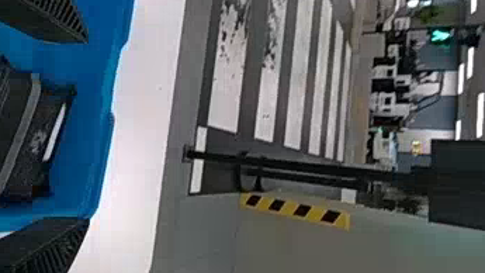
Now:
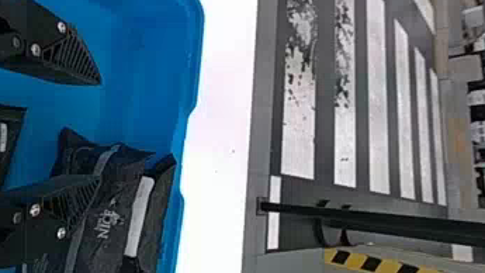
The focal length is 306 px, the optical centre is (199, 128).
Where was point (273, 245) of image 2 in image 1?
[195, 189]
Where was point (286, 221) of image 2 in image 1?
[209, 168]
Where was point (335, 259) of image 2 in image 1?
[248, 202]
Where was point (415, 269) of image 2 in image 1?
[308, 208]
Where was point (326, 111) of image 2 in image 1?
[254, 71]
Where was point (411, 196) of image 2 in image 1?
[316, 152]
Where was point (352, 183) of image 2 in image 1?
[269, 138]
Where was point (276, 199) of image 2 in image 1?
[201, 148]
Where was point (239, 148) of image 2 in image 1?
[165, 88]
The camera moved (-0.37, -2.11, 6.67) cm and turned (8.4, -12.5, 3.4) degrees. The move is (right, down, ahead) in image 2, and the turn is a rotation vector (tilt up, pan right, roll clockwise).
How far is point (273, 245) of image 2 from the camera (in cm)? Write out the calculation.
In image 1: (195, 189)
Lens distortion: small
Without the rotation = (195, 189) rotated by (-8.4, 12.5, -3.4) degrees = (269, 238)
Shift in y = 238 - 245 = -7 px, too small to triangulate
Estimated depth ≈ 174.2 cm
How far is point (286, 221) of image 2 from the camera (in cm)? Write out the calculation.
In image 1: (209, 168)
Lens distortion: small
Without the rotation = (209, 168) rotated by (-8.4, 12.5, -3.4) degrees = (283, 214)
Shift in y = 214 - 221 = -7 px, too small to triangulate
Estimated depth ≈ 185.2 cm
